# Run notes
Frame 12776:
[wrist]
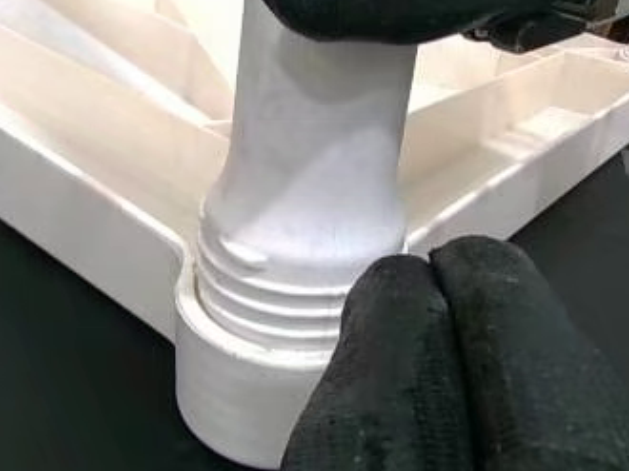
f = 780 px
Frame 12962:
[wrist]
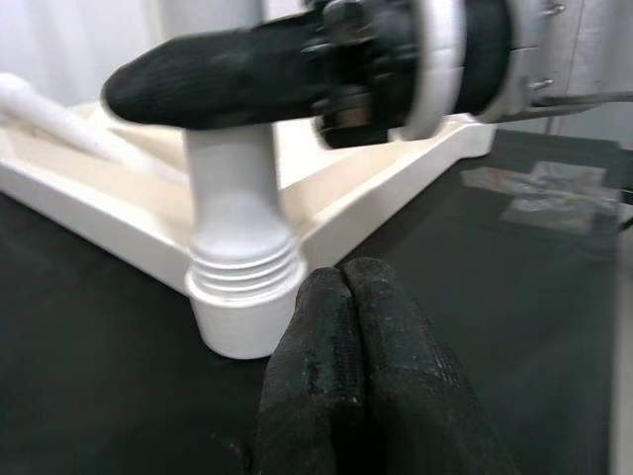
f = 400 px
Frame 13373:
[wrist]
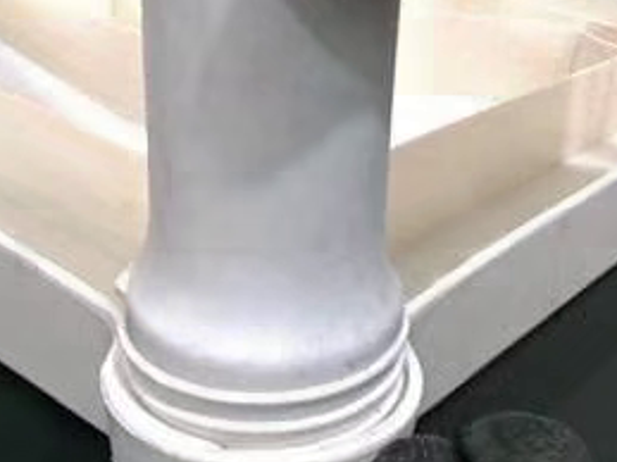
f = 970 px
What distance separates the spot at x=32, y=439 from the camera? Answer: The estimated depth of the spot at x=32, y=439 from the camera is 19.3 centimeters.
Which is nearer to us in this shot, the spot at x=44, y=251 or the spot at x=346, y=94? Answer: Of the spot at x=346, y=94 and the spot at x=44, y=251, the one nearer the lens is the spot at x=346, y=94.
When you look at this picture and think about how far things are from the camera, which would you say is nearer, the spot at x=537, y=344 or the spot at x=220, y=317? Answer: Comparing how far the spot at x=537, y=344 and the spot at x=220, y=317 are from the camera, the nearer is the spot at x=220, y=317.
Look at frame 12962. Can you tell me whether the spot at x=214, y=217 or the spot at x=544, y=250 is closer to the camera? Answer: Looking at the spot at x=214, y=217 and the spot at x=544, y=250, what sits nearer the lens is the spot at x=214, y=217.
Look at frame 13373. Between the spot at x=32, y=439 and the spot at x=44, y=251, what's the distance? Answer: The spot at x=32, y=439 and the spot at x=44, y=251 sit about 5.1 centimeters from each other.
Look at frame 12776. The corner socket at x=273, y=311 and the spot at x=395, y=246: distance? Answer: A string stretched from the corner socket at x=273, y=311 to the spot at x=395, y=246 would measure 2.9 centimeters.
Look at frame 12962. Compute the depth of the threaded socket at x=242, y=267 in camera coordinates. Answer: The distance between the lens and the threaded socket at x=242, y=267 is 15.2 centimeters.
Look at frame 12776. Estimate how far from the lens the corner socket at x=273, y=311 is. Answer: Looking through the camera, the corner socket at x=273, y=311 is about 16.0 centimeters away.
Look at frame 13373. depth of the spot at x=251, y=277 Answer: The camera sees the spot at x=251, y=277 at a depth of 13.7 centimeters.
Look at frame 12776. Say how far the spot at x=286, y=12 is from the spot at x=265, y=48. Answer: The spot at x=286, y=12 and the spot at x=265, y=48 are 2.3 centimeters apart.
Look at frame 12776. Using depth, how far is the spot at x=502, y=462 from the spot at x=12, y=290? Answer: As the crow flies, the spot at x=502, y=462 to the spot at x=12, y=290 is 18.7 centimeters.
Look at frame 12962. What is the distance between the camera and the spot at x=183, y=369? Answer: Measured from the camera, the spot at x=183, y=369 is 16.9 centimeters away.
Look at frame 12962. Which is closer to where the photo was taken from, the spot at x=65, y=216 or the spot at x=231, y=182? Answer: Out of the spot at x=65, y=216 and the spot at x=231, y=182, closest to the camera is the spot at x=231, y=182.
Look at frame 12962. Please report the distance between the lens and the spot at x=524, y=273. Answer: Relative to the camera, the spot at x=524, y=273 sits at a depth of 23.5 centimeters.
